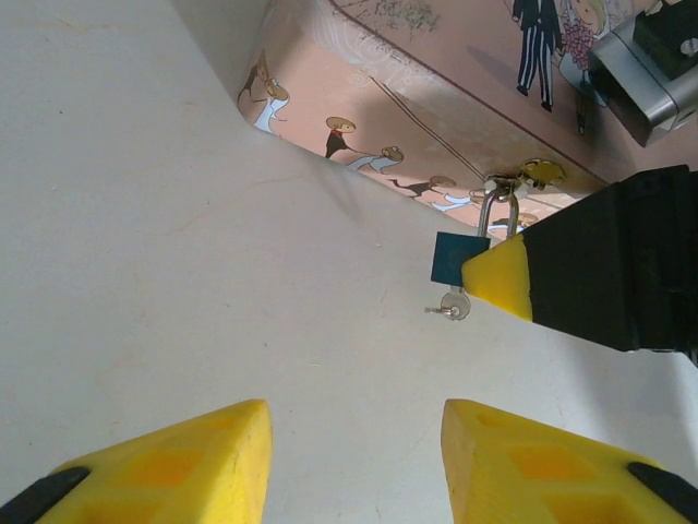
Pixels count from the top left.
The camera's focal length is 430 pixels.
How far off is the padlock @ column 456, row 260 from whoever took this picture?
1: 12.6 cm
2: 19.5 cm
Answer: 2
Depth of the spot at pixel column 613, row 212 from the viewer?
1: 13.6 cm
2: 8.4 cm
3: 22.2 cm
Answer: 1
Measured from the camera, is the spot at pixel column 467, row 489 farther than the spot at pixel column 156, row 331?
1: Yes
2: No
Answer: 2
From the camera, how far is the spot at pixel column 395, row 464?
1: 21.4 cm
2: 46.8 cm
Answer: 1
